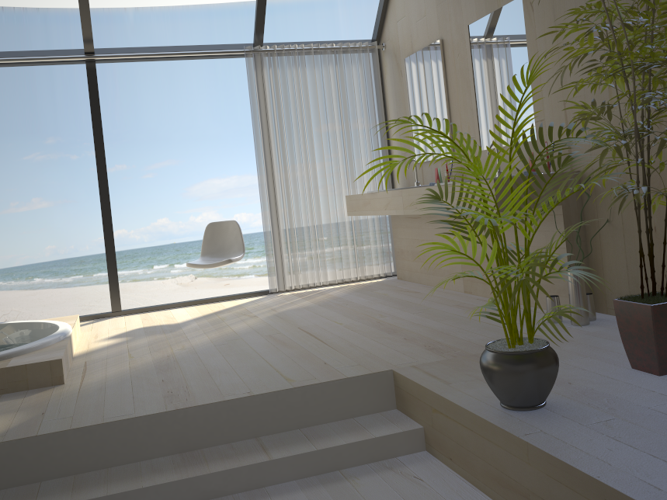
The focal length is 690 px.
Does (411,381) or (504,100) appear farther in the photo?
(411,381)

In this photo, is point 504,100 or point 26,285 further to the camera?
point 26,285

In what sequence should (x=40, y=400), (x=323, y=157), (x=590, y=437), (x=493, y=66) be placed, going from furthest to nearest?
1. (x=323, y=157)
2. (x=493, y=66)
3. (x=40, y=400)
4. (x=590, y=437)

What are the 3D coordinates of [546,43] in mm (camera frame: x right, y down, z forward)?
(1209, -1175, 3846)

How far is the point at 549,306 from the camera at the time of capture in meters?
3.61

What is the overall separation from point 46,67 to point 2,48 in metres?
0.91

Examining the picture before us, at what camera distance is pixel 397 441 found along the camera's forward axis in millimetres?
2736

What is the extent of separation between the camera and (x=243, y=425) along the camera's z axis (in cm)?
282

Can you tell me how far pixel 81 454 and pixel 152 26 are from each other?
1429cm

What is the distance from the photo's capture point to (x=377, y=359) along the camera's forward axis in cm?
323

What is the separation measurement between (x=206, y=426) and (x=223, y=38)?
46.4 feet

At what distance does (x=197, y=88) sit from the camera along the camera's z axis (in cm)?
1559

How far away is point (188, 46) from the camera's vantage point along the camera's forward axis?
5623 mm

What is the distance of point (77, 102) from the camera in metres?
14.9

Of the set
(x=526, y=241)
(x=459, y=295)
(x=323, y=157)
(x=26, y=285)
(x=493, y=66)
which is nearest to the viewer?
(x=526, y=241)

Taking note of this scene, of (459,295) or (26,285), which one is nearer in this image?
(459,295)

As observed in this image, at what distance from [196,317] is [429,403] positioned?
2711mm

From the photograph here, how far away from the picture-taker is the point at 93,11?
588 inches

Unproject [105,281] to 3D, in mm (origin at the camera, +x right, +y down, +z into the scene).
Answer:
(-5061, 691, 15262)

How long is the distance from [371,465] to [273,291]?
3214mm

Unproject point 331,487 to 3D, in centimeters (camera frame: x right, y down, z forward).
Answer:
(-1, 84, 252)

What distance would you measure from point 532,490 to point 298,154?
4150 mm

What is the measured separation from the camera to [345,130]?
5.97 metres
